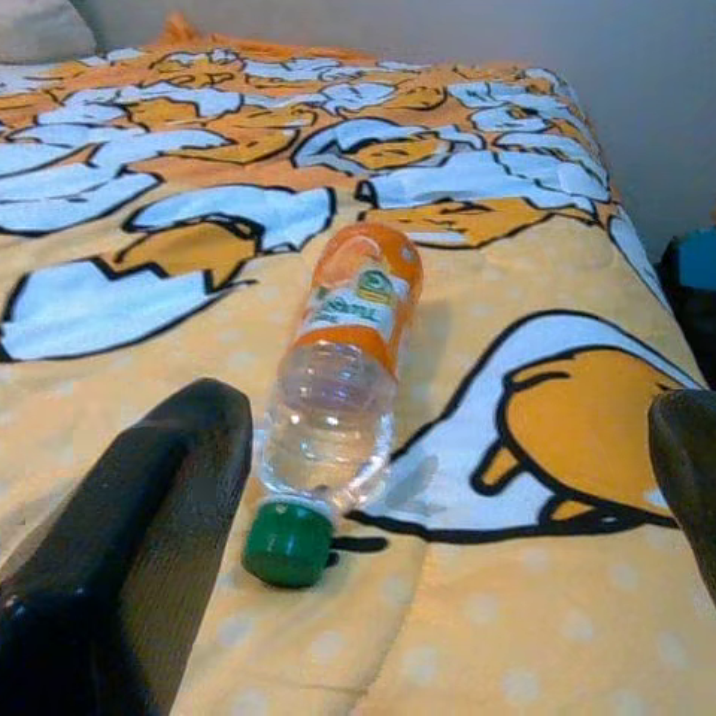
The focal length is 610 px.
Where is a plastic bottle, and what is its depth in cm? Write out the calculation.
Location: (345, 379)
Opposite edges: (270, 394), (395, 417)
Size in the image = √((395 - 270)² + (417 - 394)²) = 127 px
True size ≈ 5.3 cm
Depth = focal length · true size / size in the image = 610 · 5.3 / 127 = 25.5 cm
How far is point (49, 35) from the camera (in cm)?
111.6
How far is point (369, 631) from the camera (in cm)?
19.4
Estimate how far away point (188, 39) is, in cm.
123.9
